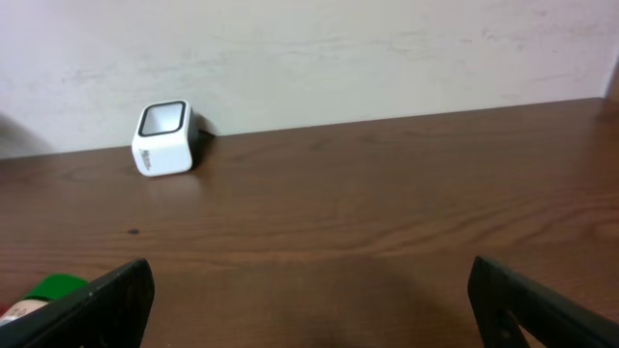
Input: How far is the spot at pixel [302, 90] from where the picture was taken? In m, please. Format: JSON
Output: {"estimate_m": 0.568}
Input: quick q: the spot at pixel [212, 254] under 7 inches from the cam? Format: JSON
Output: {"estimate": false}
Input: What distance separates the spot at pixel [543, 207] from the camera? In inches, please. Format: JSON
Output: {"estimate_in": 13.8}
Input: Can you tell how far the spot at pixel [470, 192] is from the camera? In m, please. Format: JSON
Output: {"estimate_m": 0.386}
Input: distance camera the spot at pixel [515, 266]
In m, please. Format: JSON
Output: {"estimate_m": 0.287}
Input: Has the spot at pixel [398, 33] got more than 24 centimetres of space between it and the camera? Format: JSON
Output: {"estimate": true}
